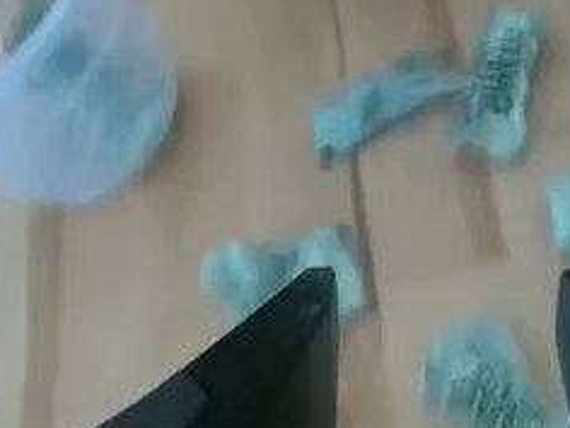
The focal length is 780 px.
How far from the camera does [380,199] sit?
264mm

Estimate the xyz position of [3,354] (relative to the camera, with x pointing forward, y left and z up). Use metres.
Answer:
(0.299, 0.100, -0.050)

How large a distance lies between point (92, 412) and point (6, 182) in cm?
8.7

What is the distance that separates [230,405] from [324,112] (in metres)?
0.216

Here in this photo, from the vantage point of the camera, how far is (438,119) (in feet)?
0.878

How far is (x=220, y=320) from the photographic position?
26.9 cm

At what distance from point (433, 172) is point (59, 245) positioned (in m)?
0.147

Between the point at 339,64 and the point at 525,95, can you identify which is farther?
the point at 339,64

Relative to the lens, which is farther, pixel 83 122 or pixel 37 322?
pixel 37 322

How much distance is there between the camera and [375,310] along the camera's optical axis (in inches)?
9.78

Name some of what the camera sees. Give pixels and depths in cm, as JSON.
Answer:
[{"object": "sachet", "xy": [491, 409], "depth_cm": 21.9}]

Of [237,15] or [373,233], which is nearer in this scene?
[373,233]

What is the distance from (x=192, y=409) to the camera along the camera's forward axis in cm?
6.9

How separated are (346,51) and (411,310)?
0.108m

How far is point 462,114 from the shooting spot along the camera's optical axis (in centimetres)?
26.0

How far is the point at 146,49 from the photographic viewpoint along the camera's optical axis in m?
0.289

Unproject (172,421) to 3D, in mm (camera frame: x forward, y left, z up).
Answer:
(67, 9, -17)

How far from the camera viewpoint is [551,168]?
0.799ft
